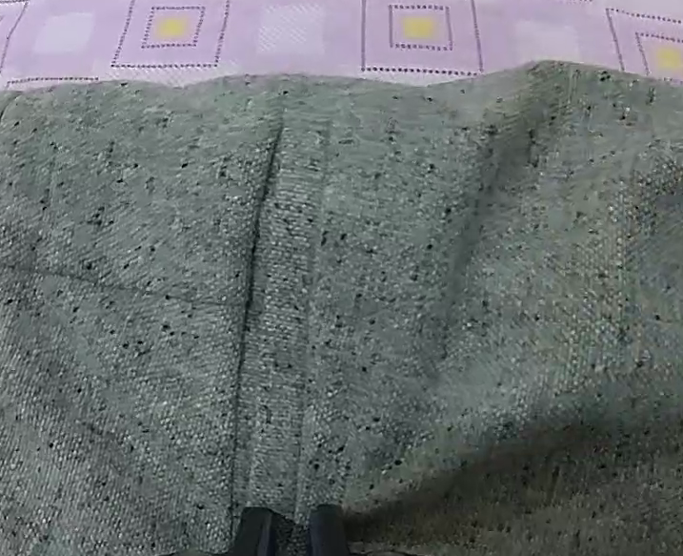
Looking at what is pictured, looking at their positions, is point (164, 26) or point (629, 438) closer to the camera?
point (629, 438)

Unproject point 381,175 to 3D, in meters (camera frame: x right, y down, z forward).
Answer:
(0.010, -0.024, 0.170)

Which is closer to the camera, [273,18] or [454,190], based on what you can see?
[454,190]

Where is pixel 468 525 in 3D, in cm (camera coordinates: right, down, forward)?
(3.0, 5.7, 15.9)

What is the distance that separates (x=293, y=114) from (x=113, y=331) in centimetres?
7.0

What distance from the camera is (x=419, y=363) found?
0.16 meters

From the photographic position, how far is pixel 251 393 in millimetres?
165

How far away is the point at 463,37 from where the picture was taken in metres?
0.24

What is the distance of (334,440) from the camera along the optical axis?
0.527 ft

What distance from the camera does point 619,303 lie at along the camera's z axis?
6.14 inches

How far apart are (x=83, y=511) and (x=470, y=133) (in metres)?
0.13

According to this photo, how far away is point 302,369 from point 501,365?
45mm

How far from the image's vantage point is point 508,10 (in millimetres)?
240

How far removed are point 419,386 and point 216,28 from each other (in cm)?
14.9

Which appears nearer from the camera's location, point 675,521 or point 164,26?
point 675,521

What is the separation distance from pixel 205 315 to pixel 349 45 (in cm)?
11.4

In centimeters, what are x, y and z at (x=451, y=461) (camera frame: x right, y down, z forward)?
(2.5, 4.1, 16.0)

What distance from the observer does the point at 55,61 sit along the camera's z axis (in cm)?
23.6

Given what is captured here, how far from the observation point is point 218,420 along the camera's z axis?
0.539ft

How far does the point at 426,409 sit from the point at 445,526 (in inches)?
1.10

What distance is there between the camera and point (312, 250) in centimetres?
16.9
